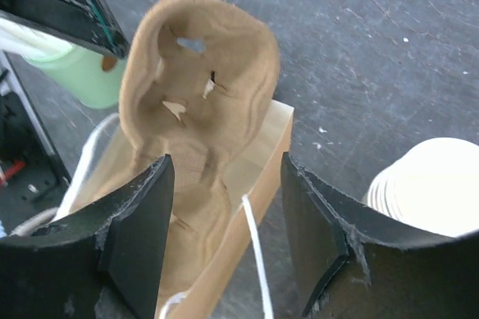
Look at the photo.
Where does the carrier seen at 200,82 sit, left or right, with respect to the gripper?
left

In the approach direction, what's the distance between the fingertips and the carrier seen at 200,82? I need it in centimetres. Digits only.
8.9

